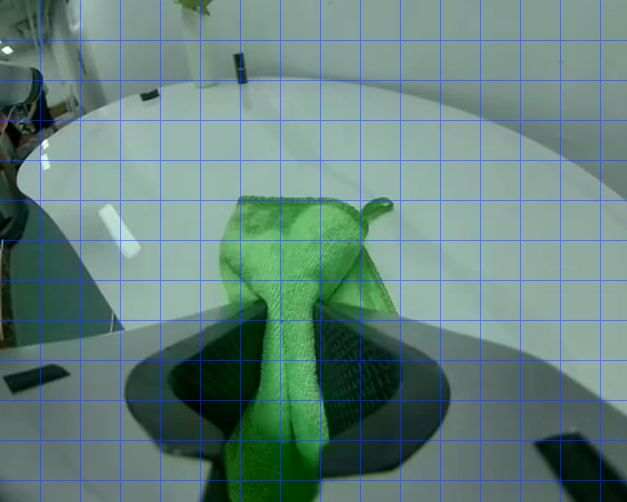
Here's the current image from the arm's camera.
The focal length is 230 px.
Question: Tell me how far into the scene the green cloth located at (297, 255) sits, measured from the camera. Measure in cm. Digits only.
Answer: 11.8

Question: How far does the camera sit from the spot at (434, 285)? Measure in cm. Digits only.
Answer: 14.0

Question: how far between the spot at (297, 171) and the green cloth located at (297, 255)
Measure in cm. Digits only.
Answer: 12.8

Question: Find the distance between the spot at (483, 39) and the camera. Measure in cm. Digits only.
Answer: 24.3

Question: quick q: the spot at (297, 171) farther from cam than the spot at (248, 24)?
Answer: no

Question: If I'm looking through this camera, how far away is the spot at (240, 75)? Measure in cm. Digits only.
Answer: 42.6

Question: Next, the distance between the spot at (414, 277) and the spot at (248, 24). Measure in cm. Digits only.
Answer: 71.5

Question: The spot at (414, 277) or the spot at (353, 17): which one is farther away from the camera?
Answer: spot at (353, 17)

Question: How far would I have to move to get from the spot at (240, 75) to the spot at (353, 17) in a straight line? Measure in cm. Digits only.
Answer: 28.9

